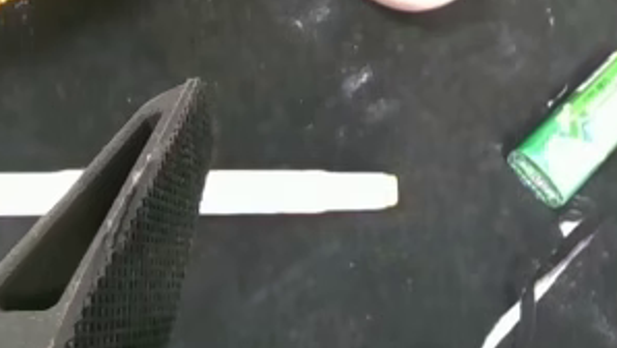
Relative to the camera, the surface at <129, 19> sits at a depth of 28.0 centimeters.
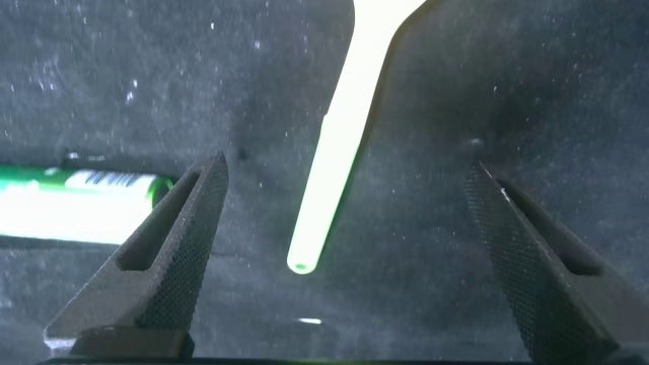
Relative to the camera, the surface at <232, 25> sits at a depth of 10.7 centimeters.
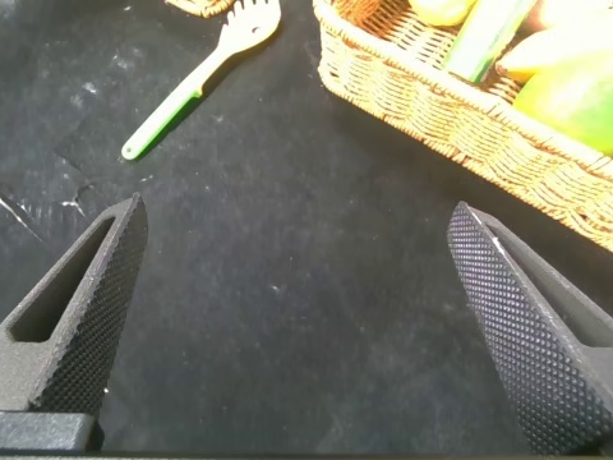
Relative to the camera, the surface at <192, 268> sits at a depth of 28.4 centimeters.
